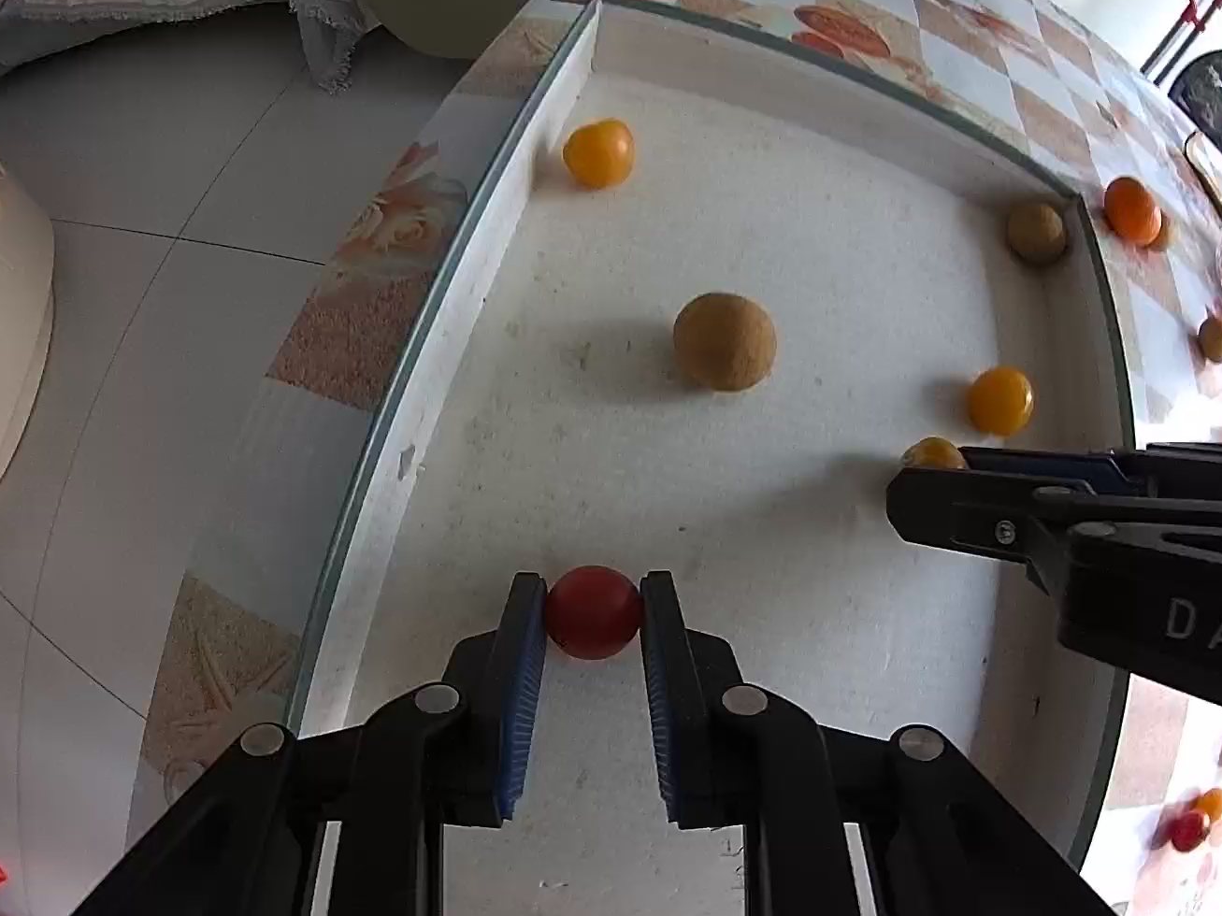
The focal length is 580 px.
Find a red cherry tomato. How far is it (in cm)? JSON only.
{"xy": [593, 610], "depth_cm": 11.3}
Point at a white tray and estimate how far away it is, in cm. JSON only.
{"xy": [541, 437], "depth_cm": 14.3}
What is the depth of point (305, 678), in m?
0.095
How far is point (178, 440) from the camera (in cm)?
70.3
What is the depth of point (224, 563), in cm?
13.1
